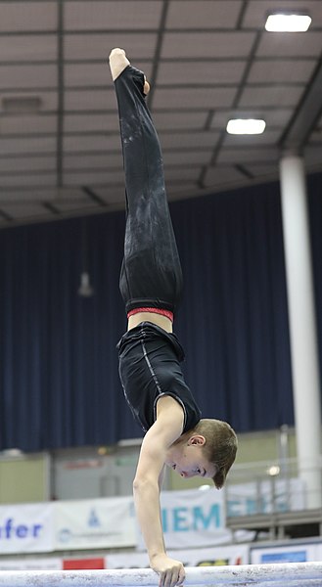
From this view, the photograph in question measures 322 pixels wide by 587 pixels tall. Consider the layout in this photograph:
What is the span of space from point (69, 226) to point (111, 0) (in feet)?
24.1

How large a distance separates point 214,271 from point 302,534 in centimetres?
540

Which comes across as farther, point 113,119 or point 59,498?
point 59,498

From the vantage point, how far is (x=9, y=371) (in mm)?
18047

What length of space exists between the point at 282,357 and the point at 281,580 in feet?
41.2

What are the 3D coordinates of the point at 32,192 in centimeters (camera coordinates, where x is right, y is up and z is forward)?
(-225, 178, 1738)

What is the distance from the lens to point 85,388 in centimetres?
1758

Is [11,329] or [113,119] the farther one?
[11,329]

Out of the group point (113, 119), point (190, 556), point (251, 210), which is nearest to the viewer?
point (190, 556)

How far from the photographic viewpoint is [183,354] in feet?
15.8

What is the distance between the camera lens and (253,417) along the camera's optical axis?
16.4m

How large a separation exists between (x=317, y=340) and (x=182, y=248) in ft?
10.0

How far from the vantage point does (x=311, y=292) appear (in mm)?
15070

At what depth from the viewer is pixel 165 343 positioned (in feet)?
15.2

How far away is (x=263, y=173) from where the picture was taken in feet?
57.0

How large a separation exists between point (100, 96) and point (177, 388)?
397 inches

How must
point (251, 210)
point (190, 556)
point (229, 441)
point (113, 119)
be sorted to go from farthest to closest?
point (251, 210) → point (113, 119) → point (190, 556) → point (229, 441)

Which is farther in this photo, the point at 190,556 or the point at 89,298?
the point at 89,298

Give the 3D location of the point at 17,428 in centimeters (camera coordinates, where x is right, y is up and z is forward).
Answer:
(-259, -244, 1783)

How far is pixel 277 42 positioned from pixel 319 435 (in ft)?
18.8

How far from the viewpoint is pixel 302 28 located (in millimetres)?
12453

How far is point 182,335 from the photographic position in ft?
56.5

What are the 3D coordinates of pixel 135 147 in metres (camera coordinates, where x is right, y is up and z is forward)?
(-0.13, 0.73, 4.96)
